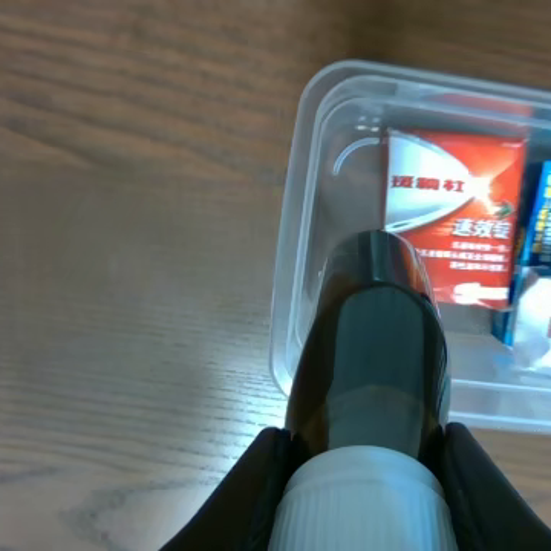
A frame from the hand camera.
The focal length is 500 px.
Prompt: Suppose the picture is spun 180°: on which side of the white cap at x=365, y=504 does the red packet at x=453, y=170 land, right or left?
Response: Left

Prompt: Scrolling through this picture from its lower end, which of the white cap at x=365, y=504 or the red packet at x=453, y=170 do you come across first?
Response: The white cap

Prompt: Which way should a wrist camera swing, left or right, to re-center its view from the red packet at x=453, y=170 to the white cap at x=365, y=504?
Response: Left

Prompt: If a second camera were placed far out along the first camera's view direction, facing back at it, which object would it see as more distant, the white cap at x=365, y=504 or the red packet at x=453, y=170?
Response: The white cap

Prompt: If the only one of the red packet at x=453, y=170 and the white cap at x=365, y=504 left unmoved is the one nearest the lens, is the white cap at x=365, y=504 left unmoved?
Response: Yes

